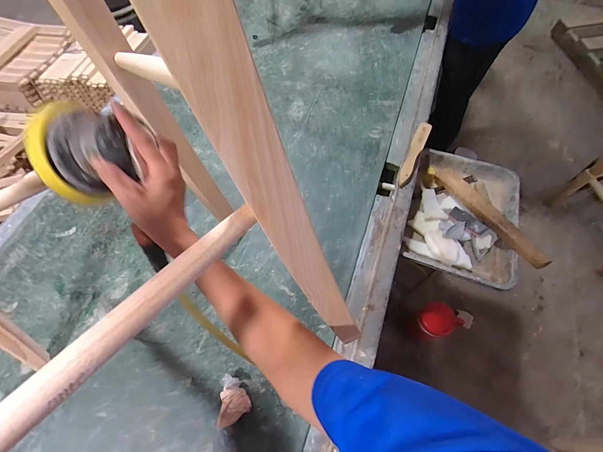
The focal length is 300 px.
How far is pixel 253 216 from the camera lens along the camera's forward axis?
25.5 cm

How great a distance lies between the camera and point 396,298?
1229 millimetres

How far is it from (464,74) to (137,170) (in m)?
1.176

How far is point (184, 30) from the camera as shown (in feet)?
0.535

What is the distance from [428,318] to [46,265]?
3.714ft

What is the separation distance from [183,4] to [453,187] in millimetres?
826

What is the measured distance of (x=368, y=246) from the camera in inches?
27.08

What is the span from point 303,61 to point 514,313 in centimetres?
133.5

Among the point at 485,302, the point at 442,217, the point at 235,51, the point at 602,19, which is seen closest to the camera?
the point at 235,51

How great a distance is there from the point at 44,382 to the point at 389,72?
3.366 feet

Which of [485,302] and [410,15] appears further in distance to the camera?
[485,302]

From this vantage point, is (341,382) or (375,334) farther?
(375,334)

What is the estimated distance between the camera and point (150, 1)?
0.151 m

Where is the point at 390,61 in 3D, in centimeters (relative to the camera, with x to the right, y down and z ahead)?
(28.4, -52.0, 93.8)

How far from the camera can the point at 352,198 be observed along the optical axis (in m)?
0.736

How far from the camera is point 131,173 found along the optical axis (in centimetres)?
32.6

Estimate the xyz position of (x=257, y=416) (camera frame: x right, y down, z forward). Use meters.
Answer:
(-0.079, 0.349, 0.542)

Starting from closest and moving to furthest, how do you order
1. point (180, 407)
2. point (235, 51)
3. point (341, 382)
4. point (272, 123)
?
point (235, 51)
point (272, 123)
point (341, 382)
point (180, 407)

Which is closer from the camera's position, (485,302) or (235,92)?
(235,92)

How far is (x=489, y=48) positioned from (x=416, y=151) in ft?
1.857

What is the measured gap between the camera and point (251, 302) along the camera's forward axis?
35.7cm

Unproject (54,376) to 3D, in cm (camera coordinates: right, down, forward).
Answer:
(-15.1, 9.2, 18.2)

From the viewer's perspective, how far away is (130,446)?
52.0 cm
